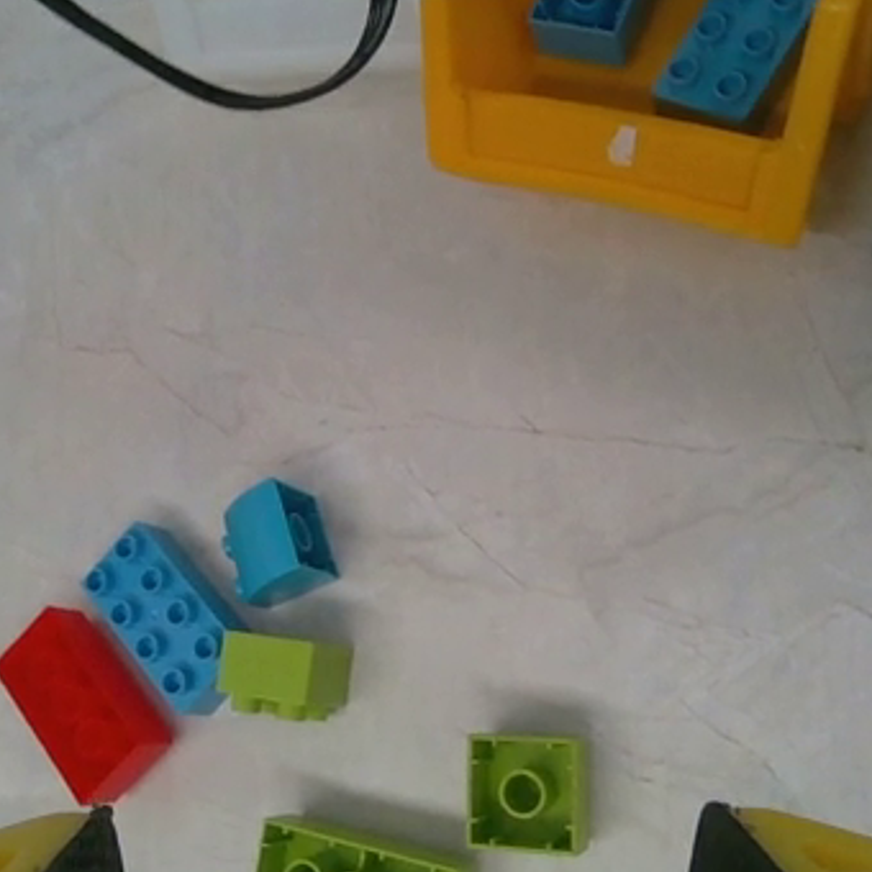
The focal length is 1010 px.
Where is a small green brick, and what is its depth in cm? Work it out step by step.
Position in the image: (285, 678)
Edges: (221, 669), (348, 685)
Size in pixels = sqrt((348 - 221)^2 + (685 - 669)^2) = 128 px
Real size ≈ 4.1 cm
Distance = focal length * real size / size in pixels = 1010 * 4.1 / 128 = 32.4 cm
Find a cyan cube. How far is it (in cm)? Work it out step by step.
Position in the image: (275, 537)
Edges: (229, 554), (325, 526)
Size in pixels = sqrt((325 - 229)^2 + (554 - 526)^2) = 100 px
Real size ≈ 3.3 cm
Distance = focal length * real size / size in pixels = 1010 * 3.3 / 100 = 33.3 cm
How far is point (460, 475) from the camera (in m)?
0.333
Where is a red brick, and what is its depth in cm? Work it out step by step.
Position in the image: (85, 701)
Edges: (32, 623), (138, 781)
Size in pixels = sqrt((138 - 32)^2 + (781 - 623)^2) = 190 px
Real size ≈ 6.6 cm
Distance = focal length * real size / size in pixels = 1010 * 6.6 / 190 = 35.1 cm
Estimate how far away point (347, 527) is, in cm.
34.4
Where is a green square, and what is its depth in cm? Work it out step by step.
Position in the image: (524, 788)
Edges: (468, 795), (588, 795)
Size in pixels = 588 - 468 = 120 px
Real size ≈ 3.4 cm
Distance = focal length * real size / size in pixels = 1010 * 3.4 / 120 = 28.6 cm
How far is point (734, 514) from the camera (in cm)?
29.9
